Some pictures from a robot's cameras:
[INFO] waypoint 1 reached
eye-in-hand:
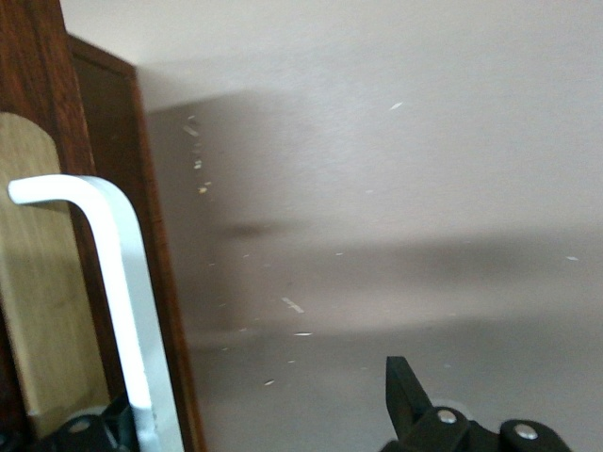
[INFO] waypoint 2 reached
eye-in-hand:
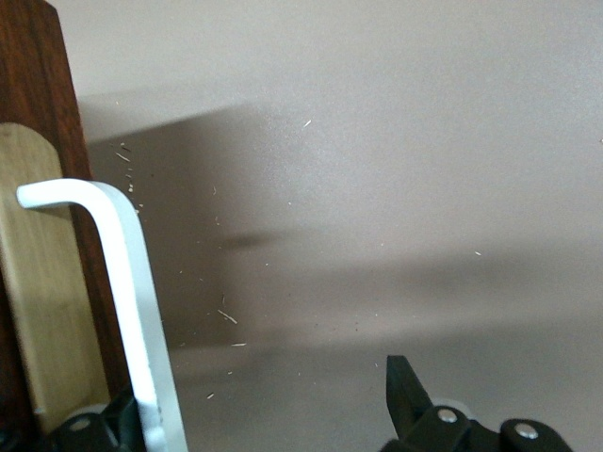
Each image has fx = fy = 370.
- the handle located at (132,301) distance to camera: 11.3 cm
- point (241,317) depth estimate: 27.2 cm
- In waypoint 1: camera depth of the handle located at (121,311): 10.9 cm
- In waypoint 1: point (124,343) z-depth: 11.0 cm
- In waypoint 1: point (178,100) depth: 25.7 cm
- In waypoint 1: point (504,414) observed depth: 24.7 cm
